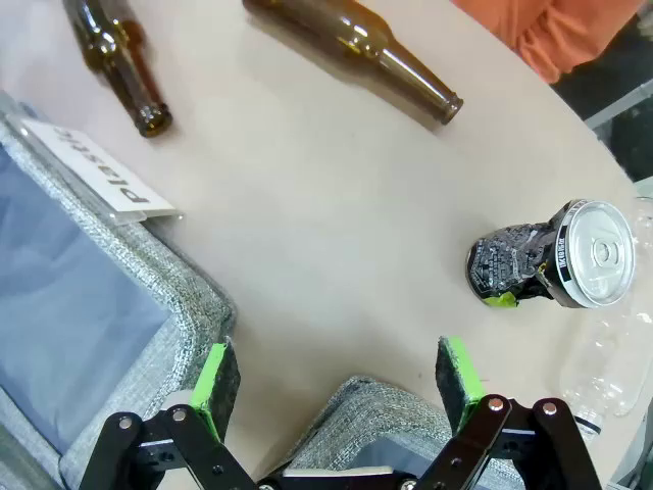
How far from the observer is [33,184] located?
0.722 feet

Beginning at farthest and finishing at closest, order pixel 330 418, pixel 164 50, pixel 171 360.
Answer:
1. pixel 164 50
2. pixel 330 418
3. pixel 171 360

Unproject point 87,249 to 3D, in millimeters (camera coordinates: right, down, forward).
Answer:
(-171, -2, 226)

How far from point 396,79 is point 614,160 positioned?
11.05 inches

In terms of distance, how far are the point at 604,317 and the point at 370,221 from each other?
25.7 centimetres

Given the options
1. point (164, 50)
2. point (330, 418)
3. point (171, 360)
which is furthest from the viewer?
point (164, 50)

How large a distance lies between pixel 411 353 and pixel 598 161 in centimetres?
28.9

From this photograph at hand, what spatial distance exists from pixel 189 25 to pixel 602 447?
0.578 metres

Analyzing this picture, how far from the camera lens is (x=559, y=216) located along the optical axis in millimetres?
167

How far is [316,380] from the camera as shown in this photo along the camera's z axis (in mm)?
248

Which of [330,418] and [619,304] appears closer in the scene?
[330,418]

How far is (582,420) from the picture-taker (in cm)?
27.0

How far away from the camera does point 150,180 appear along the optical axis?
0.816 feet

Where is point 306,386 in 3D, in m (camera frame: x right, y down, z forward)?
(-0.014, 0.093, 0.246)

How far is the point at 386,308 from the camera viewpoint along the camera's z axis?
0.855 feet

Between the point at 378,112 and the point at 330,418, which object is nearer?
the point at 330,418

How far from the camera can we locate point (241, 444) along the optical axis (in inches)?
9.20

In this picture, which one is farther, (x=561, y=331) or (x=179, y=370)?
(x=561, y=331)

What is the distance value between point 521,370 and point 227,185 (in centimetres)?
27.6

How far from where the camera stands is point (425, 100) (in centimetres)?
25.6

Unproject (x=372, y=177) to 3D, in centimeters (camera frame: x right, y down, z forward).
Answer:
(3.4, -5.6, 27.2)

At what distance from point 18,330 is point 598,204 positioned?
388mm

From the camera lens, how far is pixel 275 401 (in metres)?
0.241
